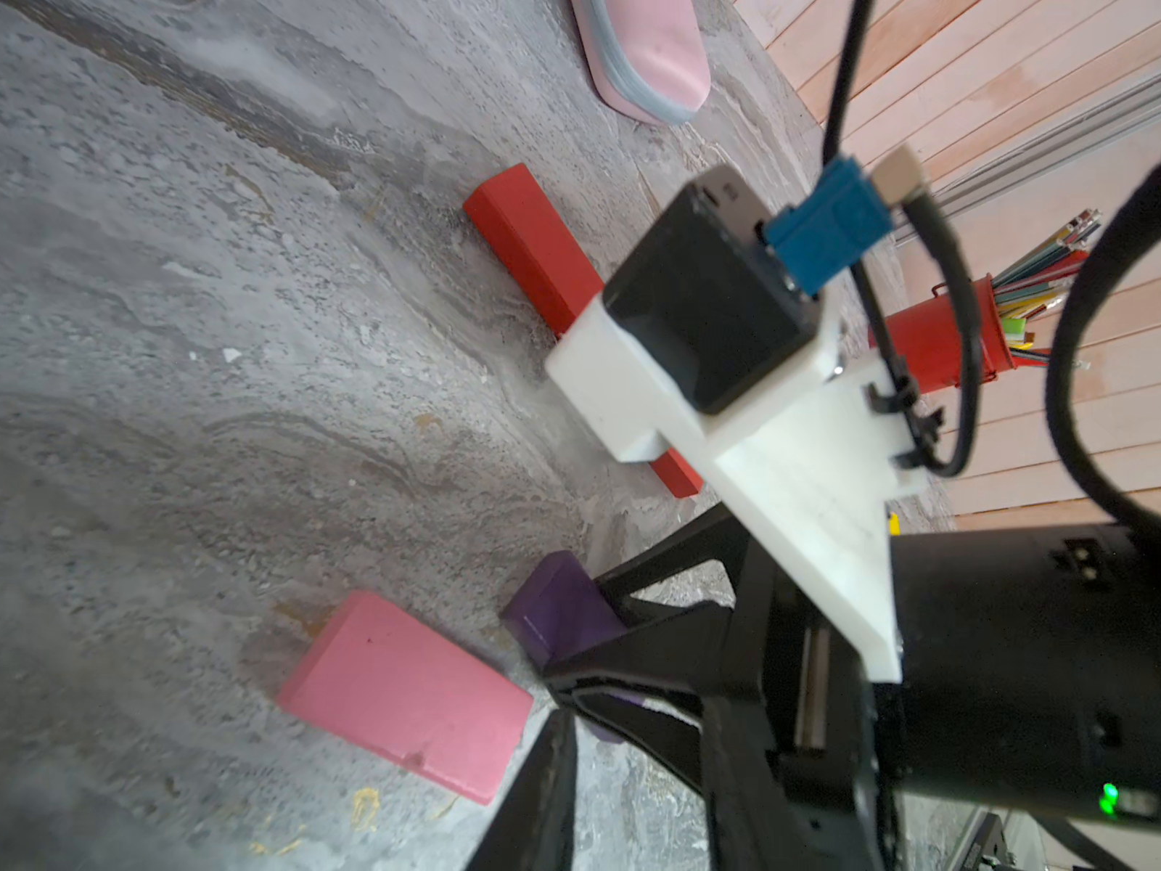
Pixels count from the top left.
Question: Determine the length of the long red block at (384,684).
Answer: Approximately 6 cm.

Question: Looking at this photo, what's the depth of the long red block at (384,684)?
Answer: About 12 cm.

